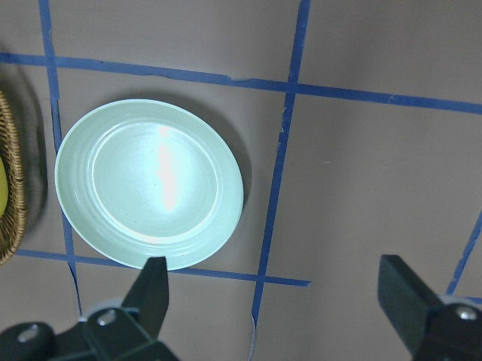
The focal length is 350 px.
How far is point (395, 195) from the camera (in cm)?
39.0
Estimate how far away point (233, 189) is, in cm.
37.5
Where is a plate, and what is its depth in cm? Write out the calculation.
Pixel: (149, 184)
Opposite edges: (55, 179), (241, 188)
Span in the image = √((241 − 55)² + (188 − 179)²) = 186 px
Actual span ≈ 19.4 cm
Distance = focal length × actual span / span in the image = 350 × 19.4 / 186 = 36.5 cm
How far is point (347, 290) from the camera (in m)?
0.444
